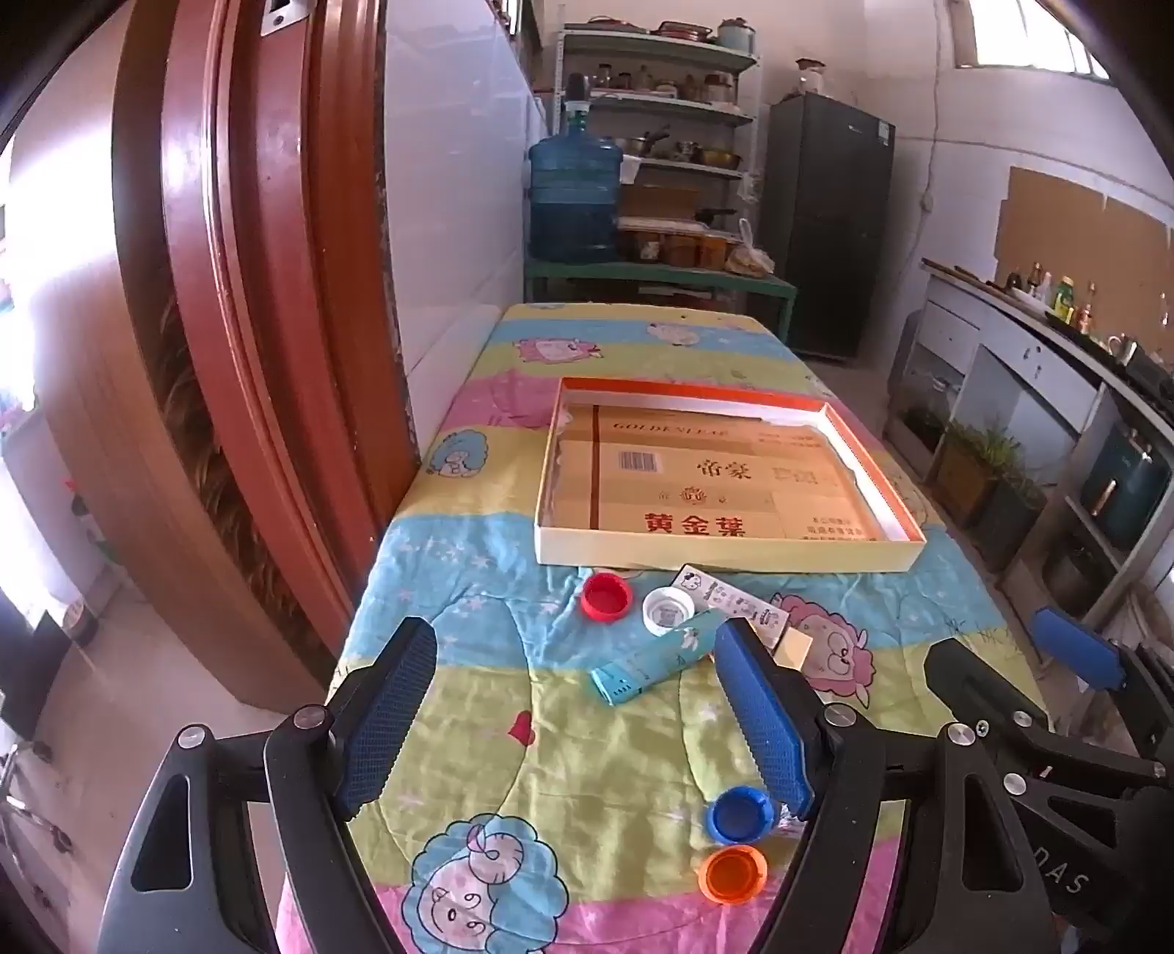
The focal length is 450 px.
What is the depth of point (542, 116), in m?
1.177
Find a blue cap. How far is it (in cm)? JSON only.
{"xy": [739, 813], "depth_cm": 16.8}
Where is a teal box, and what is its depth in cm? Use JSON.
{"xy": [654, 666], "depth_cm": 22.7}
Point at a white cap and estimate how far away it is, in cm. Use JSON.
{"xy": [668, 610], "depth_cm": 26.0}
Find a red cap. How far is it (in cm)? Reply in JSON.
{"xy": [606, 596], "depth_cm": 27.6}
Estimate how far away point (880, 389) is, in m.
1.936
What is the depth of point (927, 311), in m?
1.163
